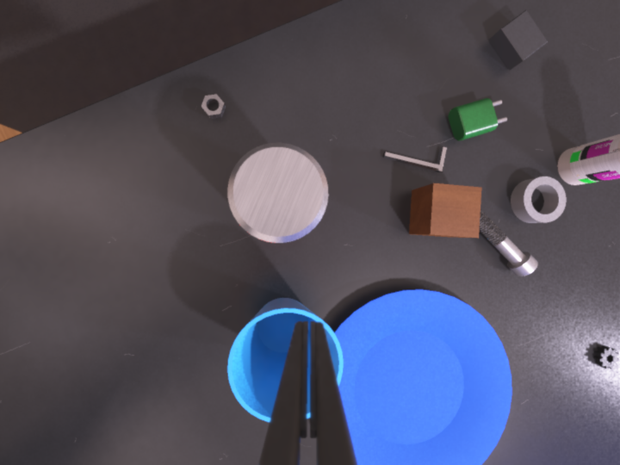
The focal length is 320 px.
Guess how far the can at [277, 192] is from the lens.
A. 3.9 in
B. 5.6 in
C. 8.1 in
C
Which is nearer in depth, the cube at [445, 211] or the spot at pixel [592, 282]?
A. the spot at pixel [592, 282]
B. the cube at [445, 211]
B
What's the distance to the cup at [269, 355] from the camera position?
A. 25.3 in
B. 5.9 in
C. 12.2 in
C
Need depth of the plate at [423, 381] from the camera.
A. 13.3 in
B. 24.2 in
A
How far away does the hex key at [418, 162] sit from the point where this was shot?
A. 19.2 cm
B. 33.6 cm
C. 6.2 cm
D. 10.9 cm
B
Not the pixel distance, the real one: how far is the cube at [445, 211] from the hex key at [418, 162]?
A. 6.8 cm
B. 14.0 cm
A
